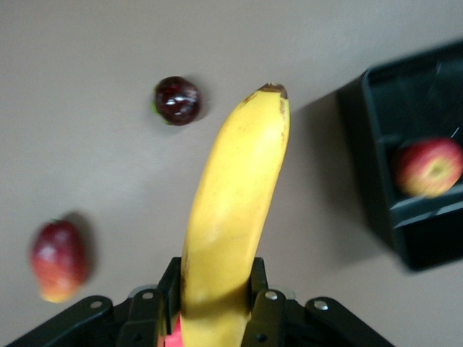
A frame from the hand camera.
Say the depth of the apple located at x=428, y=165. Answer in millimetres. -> 339 mm or so.
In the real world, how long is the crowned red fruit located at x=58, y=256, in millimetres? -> I'd put the crowned red fruit located at x=58, y=256 at 108 mm.
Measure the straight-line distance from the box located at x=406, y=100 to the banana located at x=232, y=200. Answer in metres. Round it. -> Just about 0.37 m.
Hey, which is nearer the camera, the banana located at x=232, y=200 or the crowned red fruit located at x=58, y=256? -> The banana is closer.
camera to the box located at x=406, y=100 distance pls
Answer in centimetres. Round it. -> Depth: 39 cm.
